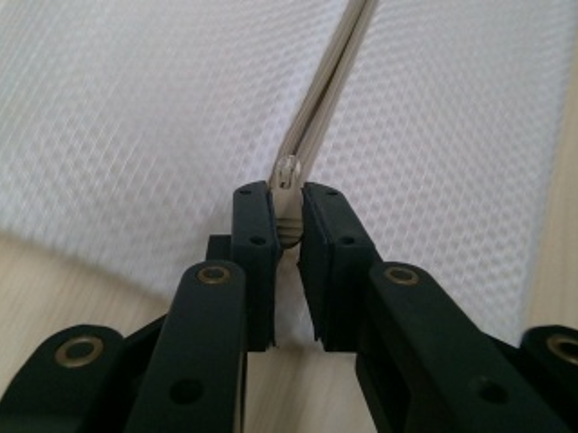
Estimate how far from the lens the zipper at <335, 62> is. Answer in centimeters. 14.3 cm
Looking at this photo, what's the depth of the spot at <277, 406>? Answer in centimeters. 11.0 cm
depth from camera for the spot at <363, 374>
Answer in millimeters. 78 mm
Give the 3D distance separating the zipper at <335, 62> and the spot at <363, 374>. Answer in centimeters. 10.9 cm
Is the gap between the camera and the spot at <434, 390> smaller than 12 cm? Yes
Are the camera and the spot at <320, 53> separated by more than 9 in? No
